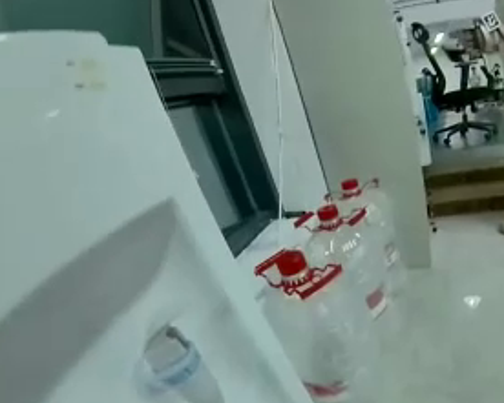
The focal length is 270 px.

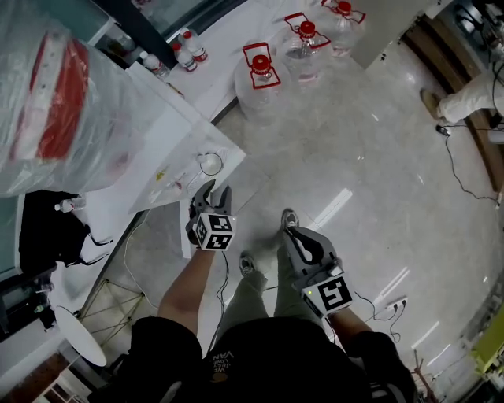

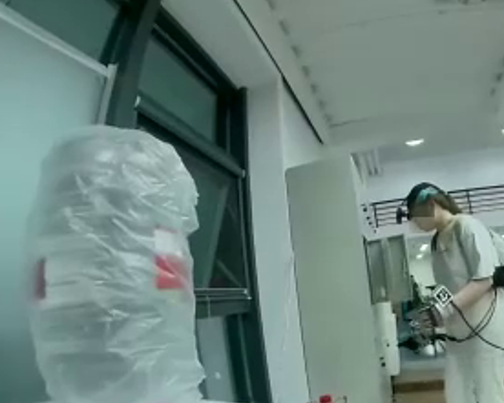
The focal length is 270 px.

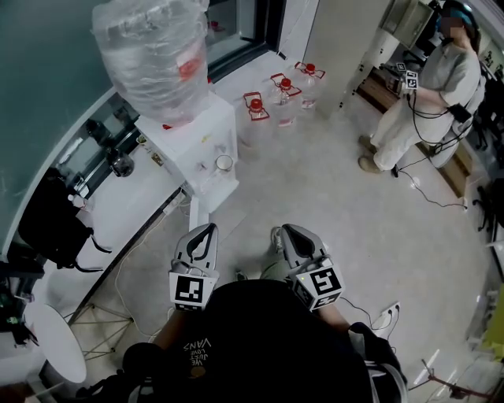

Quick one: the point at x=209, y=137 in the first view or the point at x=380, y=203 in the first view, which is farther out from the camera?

point at x=209, y=137 in the first view

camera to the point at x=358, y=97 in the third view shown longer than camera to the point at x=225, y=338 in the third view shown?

Yes

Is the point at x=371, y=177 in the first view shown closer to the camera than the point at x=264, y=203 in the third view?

Yes

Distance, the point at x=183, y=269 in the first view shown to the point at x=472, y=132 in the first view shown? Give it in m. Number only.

3.215

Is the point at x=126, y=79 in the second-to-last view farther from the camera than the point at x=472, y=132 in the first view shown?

No

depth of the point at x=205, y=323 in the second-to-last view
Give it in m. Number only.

1.761

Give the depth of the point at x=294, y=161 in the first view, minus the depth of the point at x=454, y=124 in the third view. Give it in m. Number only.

-1.352

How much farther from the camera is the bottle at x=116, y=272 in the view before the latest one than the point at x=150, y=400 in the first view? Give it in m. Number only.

0.229

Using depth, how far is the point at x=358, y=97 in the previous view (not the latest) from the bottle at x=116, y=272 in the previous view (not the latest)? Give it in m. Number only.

2.982

